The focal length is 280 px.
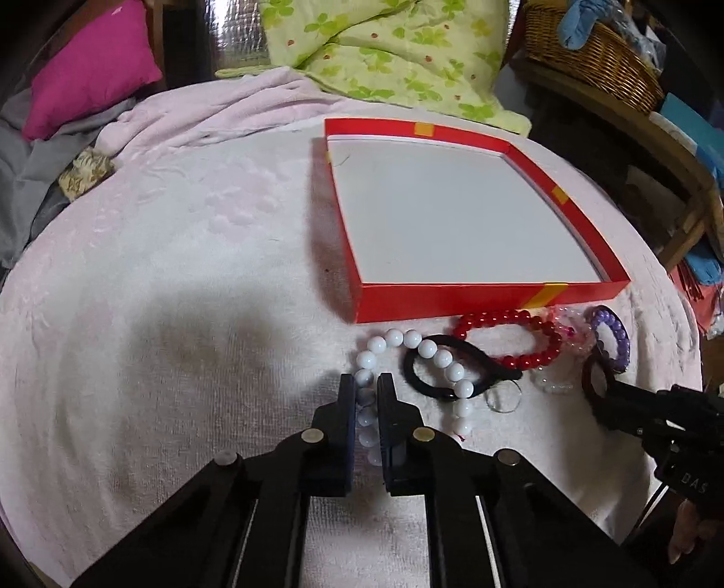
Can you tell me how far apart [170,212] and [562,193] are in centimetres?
41.7

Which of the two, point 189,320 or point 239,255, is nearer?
point 189,320

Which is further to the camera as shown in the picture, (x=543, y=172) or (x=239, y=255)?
(x=543, y=172)

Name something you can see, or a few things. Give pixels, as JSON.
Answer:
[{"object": "white bead bracelet", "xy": [435, 358]}]

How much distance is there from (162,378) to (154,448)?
39 mm

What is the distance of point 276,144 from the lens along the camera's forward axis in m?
0.293

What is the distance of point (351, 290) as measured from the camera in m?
0.153

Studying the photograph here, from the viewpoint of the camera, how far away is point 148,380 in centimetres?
11.6

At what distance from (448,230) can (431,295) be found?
0.286ft

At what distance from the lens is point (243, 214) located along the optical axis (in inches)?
7.78

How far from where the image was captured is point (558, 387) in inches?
5.45

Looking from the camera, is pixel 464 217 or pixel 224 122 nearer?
pixel 464 217

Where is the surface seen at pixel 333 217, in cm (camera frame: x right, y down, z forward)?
(-2.2, -7.3, 20.8)

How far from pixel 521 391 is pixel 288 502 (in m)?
0.138

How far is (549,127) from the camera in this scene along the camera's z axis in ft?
2.475

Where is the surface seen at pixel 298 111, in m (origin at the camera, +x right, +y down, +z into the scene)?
(-0.108, -0.340, 0.377)

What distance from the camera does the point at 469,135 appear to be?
313 millimetres

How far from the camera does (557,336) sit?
0.145 metres
